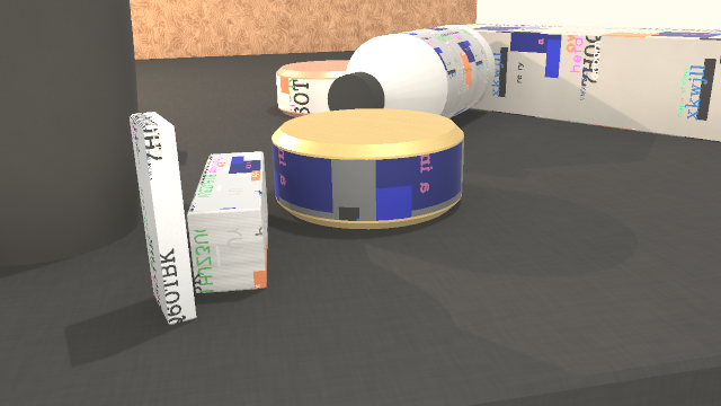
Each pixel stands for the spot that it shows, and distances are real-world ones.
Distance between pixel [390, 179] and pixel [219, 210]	0.08m
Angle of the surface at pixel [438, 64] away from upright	27°
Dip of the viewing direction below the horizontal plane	19°
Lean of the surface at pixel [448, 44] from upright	48°
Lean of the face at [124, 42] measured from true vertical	3°
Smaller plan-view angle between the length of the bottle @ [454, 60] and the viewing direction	29°
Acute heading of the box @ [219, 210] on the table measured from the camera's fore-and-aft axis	7°
